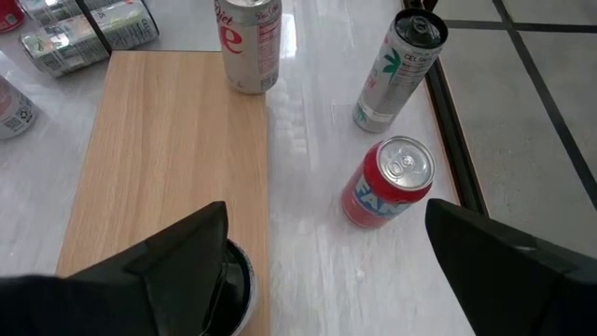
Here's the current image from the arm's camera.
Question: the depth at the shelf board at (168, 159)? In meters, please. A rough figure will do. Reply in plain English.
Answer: 0.33 metres from the camera.

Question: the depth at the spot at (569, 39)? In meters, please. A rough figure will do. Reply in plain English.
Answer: 1.86 metres from the camera.

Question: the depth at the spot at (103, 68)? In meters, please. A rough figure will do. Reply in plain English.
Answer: 0.43 metres from the camera.

